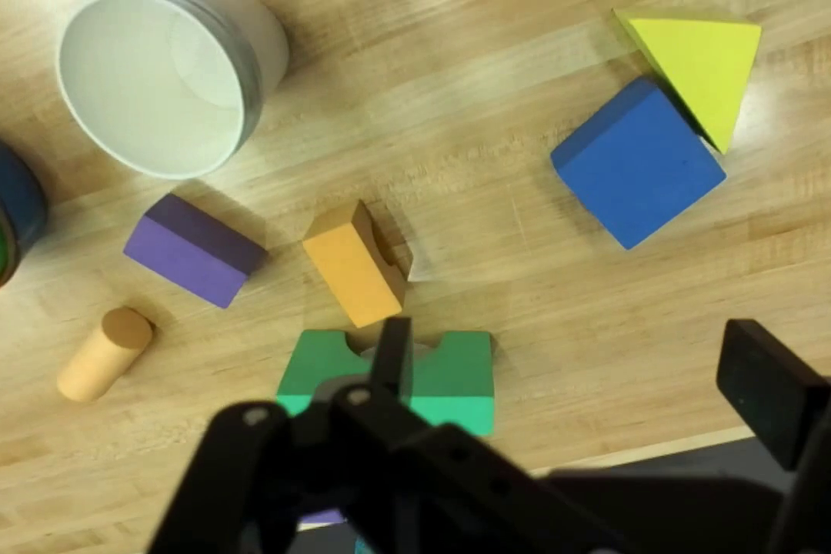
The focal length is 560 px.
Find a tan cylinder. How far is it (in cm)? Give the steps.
Pixel: (105, 355)
Opposite edges: (72, 400), (140, 313)
Span in pixels = √((140 - 72)² + (400 - 313)²) = 110 px
Actual span ≈ 8.6 cm
Distance from the camera = focal length × actual span / span in pixels = 560 × 8.6 / 110 = 43.8 cm
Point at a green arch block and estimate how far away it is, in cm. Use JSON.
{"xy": [451, 377], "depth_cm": 40.8}
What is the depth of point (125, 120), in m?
0.25
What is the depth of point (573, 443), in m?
0.52
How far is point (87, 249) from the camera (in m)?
0.42
